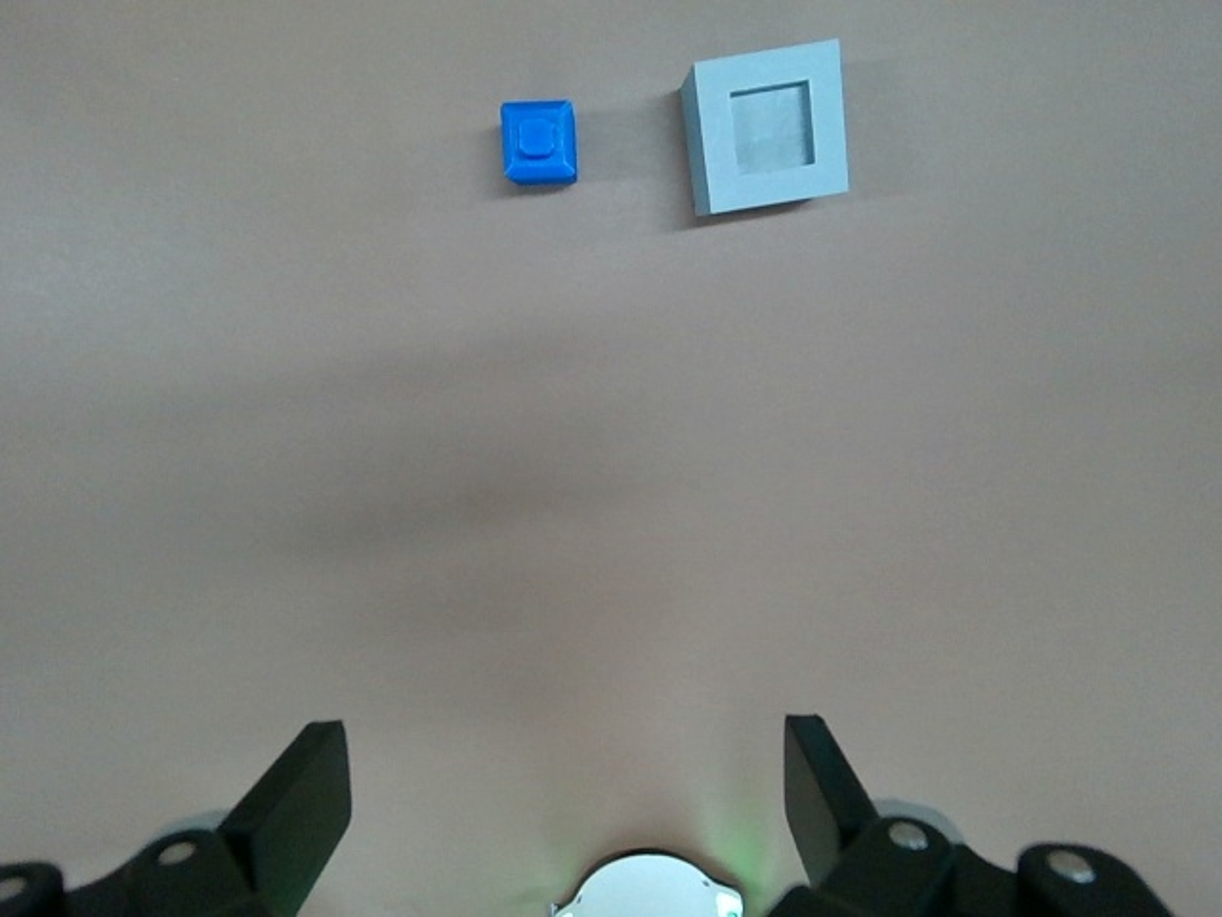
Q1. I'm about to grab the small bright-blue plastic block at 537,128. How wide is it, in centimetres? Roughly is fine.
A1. 5 cm, roughly.

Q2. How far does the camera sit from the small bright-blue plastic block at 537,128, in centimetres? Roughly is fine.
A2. Close to 47 cm.

